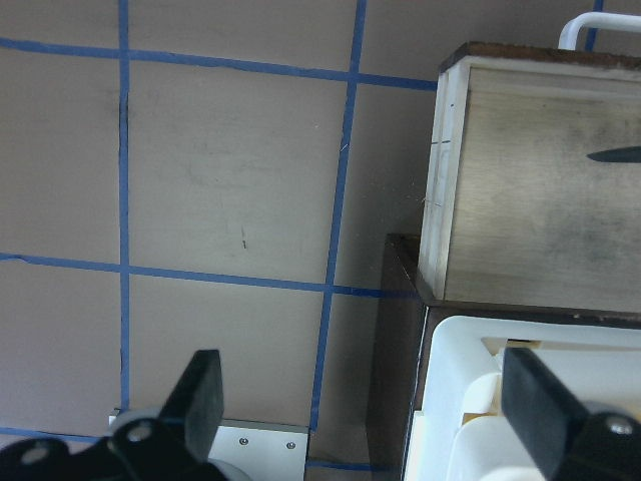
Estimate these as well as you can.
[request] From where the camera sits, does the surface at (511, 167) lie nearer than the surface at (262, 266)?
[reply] yes
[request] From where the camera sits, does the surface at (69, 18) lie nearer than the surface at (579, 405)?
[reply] no
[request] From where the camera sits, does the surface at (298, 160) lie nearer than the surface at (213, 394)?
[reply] no
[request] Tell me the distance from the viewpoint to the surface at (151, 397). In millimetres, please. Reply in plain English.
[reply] The distance from the camera to the surface at (151, 397) is 587 millimetres.
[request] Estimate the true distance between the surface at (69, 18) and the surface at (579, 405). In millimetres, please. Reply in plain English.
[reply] Between the surface at (69, 18) and the surface at (579, 405), the distance is 557 millimetres.
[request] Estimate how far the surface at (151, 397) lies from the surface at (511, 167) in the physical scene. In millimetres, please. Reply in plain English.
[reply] Between the surface at (511, 167) and the surface at (151, 397), the distance is 495 millimetres.
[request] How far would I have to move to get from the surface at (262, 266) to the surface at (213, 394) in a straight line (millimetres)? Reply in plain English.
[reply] Measured point to point, the surface at (262, 266) and the surface at (213, 394) are 411 millimetres apart.
